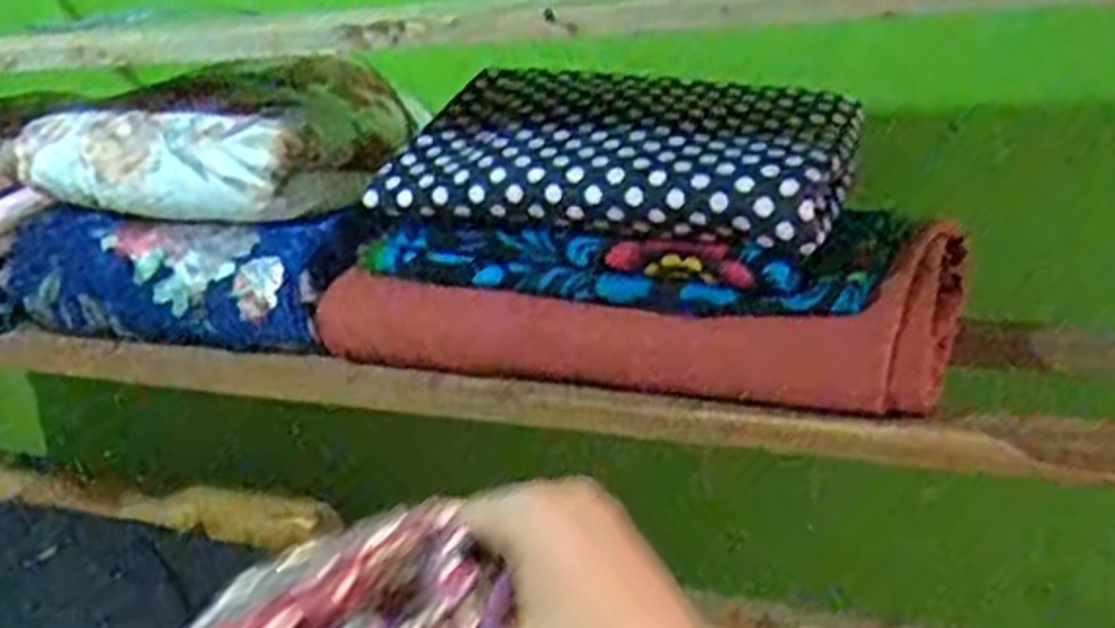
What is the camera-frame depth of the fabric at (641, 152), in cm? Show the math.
Edge pixels: (397, 152), (846, 198)
Real span across the view ≈ 29.0 cm
Span in the image = sqrt((846 - 397)^2 + (198 - 152)^2) = 451 px
Focal length ≈ 1140 px
Distance from the camera = focal length * real span / span in the image = 1140 * 29.0 / 451 = 73.3 cm
